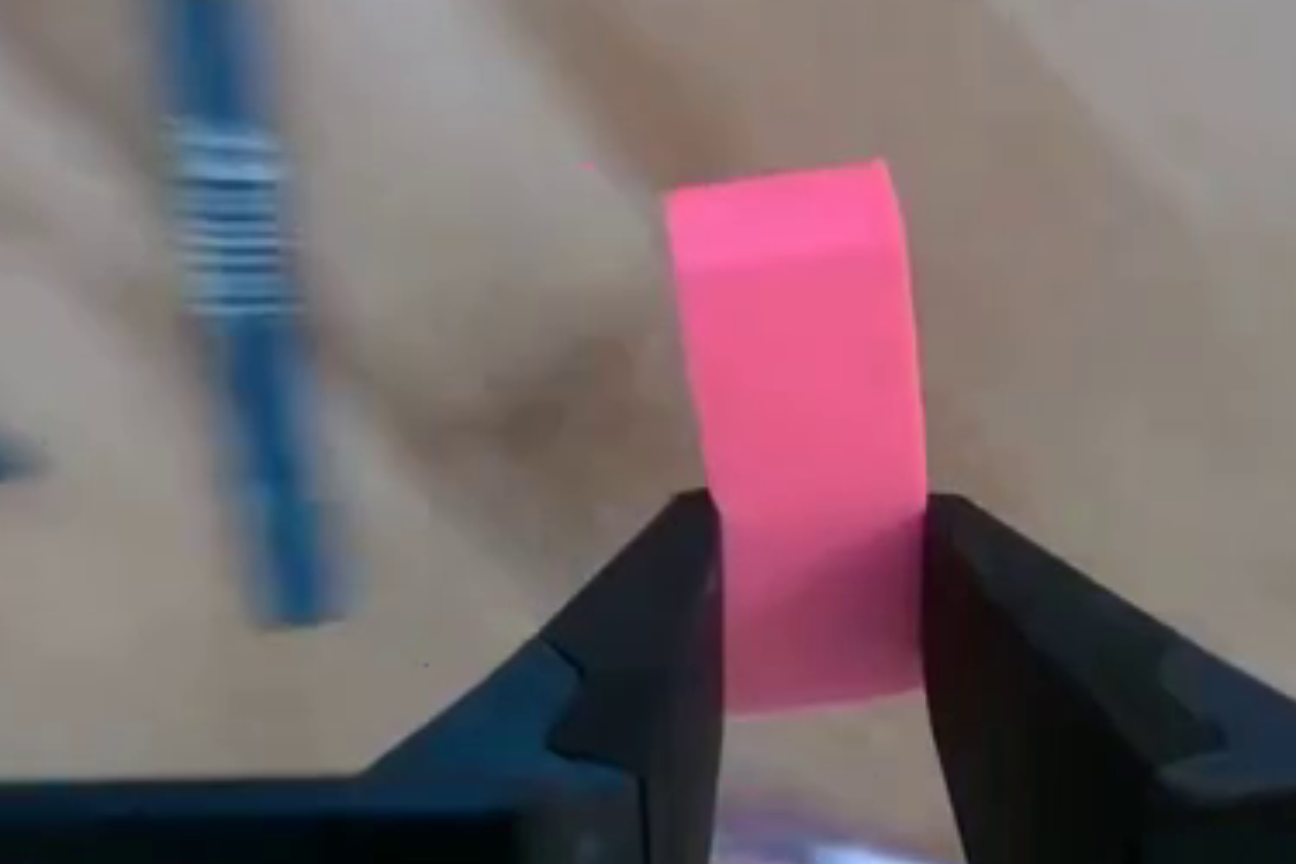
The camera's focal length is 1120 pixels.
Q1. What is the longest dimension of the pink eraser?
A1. About 0.049m

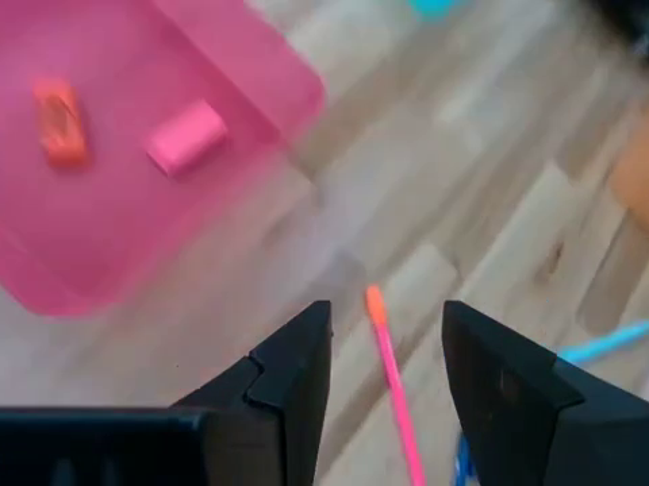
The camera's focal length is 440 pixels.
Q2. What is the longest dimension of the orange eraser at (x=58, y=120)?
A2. About 0.054m

